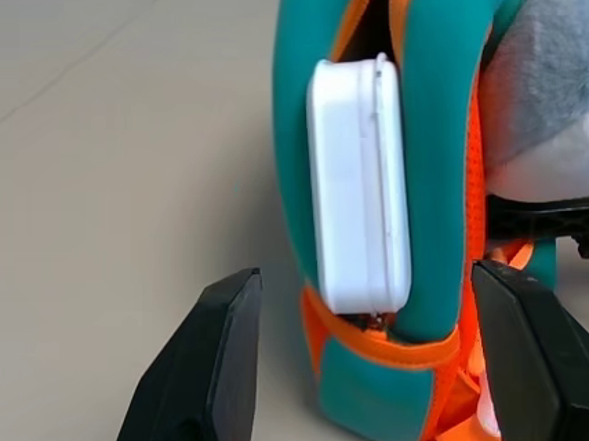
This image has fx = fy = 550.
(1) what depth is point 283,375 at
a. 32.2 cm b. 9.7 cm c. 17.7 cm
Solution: a.
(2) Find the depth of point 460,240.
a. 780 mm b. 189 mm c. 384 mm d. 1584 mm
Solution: b.
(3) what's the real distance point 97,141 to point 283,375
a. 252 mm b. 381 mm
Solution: a.
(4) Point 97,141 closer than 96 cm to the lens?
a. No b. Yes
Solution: b.
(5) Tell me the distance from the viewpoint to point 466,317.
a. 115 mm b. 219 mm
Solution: b.
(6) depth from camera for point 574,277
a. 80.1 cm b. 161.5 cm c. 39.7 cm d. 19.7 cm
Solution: c.
